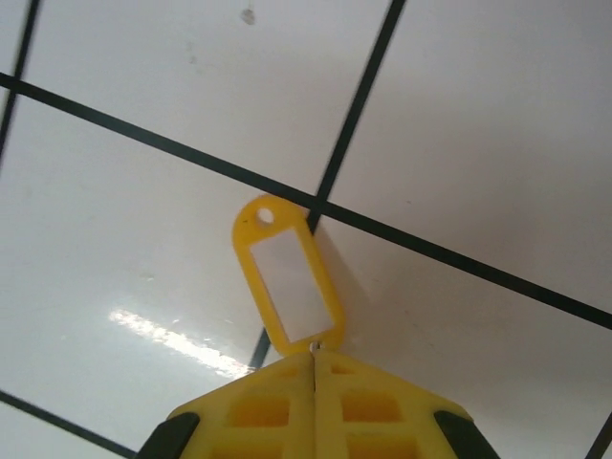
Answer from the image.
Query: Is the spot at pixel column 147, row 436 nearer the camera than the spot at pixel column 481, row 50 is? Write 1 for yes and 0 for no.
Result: 0
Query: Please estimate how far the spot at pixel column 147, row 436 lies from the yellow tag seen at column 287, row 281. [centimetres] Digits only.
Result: 7.1
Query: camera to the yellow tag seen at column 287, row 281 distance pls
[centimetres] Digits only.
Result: 11.1
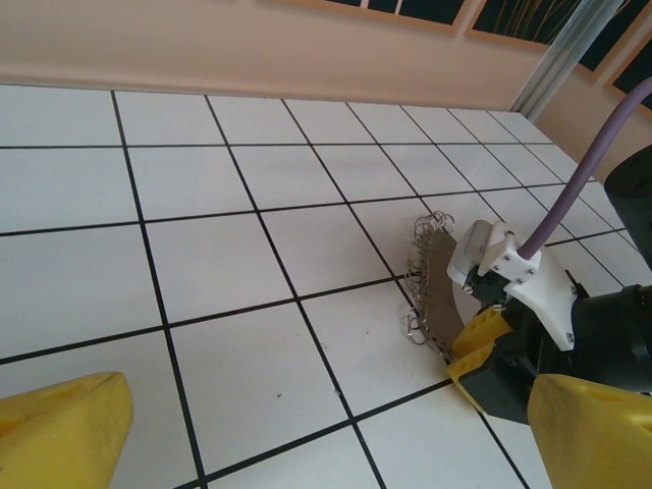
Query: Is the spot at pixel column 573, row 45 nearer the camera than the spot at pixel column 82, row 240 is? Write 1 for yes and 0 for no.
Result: 0
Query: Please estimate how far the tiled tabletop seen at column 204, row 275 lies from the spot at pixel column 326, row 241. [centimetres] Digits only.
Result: 11.8
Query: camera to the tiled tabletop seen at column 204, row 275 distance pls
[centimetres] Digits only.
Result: 31.0
